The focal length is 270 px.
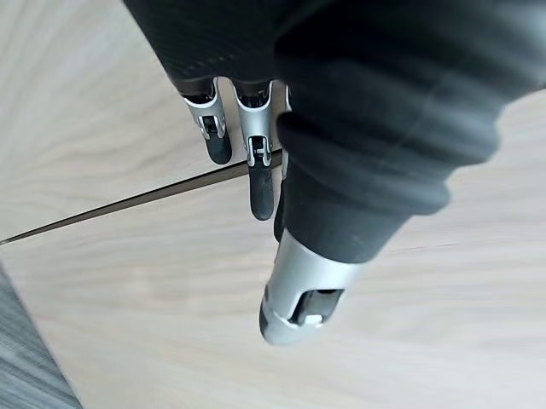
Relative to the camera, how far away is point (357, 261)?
0.07 m

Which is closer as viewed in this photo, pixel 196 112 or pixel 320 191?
pixel 320 191

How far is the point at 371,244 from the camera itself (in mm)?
64

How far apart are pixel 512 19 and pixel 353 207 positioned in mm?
37

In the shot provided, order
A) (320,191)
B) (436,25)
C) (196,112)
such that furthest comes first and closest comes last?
(196,112) > (320,191) > (436,25)

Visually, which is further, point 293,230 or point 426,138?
point 293,230

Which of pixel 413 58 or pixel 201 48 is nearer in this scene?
pixel 413 58

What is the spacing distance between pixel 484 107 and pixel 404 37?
0.02 metres

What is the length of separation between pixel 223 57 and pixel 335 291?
0.07m

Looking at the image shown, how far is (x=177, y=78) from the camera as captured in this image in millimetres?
84

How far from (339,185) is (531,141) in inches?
3.15

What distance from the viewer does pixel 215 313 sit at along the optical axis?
0.26 meters

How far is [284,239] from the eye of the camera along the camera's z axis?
75mm

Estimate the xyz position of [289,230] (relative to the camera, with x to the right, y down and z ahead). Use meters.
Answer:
(0.003, 0.003, 0.072)

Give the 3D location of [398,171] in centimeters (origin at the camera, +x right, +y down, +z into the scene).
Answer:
(2.4, -1.0, 5.3)

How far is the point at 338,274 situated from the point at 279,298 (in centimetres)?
2.0

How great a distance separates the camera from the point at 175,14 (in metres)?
0.05

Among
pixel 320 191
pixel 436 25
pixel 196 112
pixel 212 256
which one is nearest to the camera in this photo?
pixel 436 25

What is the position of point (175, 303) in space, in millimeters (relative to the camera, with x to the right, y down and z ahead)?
(-108, 89, 281)

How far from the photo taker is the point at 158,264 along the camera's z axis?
0.853ft

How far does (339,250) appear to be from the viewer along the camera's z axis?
66 millimetres

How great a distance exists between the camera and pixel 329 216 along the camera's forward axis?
61 mm
